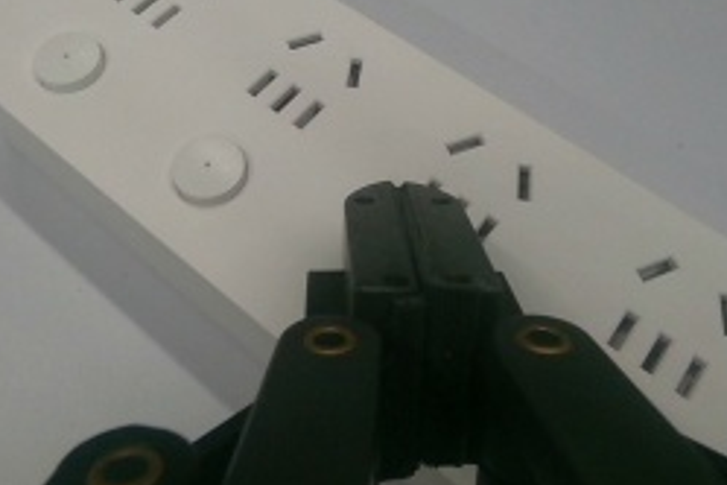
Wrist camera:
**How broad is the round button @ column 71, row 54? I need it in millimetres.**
15 mm

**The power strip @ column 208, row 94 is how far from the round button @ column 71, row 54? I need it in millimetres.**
31 mm

